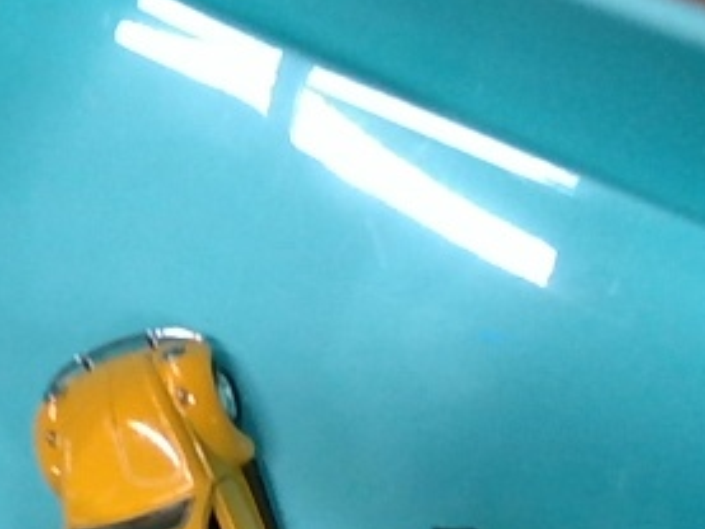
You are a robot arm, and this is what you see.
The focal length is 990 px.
- What's the range from the camera to the surface at x=652, y=349 in m?
- around 0.226 metres
- Compare the depth of the surface at x=645, y=169 and the surface at x=492, y=13. Which is farther?
- the surface at x=645, y=169
- Camera-to-surface at x=171, y=174 range in m?
- around 0.246 metres
- How far away does the surface at x=680, y=115 sit from the point where this was shot in m?
- around 0.166 metres
- If I'm looking through this camera, how far away is the surface at x=174, y=67 in m?
- around 0.247 metres
- Estimate the camera's range to the surface at x=212, y=115. Answer in m.
- around 0.245 metres
- Estimate the real-world distance between the surface at x=645, y=169 and the surface at x=652, y=349. Answer in m.
- around 0.043 metres
